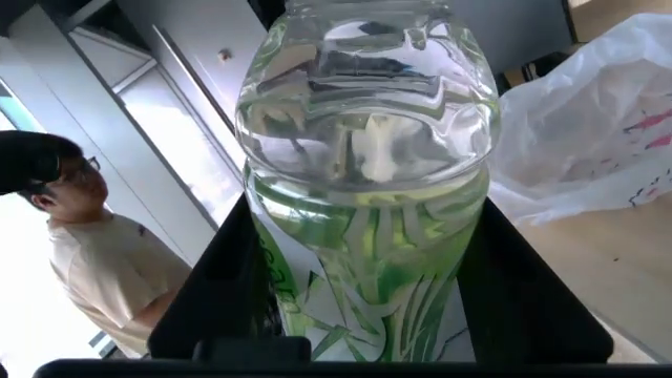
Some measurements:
Depth of the spot at [655, 135] from the viewer?
a. 169 millimeters b. 469 millimeters c. 282 millimeters
Answer: b
Estimate the real-world distance between the spot at [621, 43] and the spot at [621, 39]. (in mm)
Answer: 6 millimeters.
Determine whether the spot at [621, 43] is positioned at a distance of less than 900 millimeters from the camera.
a. Yes b. No
Answer: a
Depth comparison between the spot at [480, 18] and the spot at [621, 39]: which is farther?
a. the spot at [480, 18] b. the spot at [621, 39]
Answer: a
Is the camera more than 400 millimeters away from the spot at [576, 141]?
a. No b. Yes
Answer: b
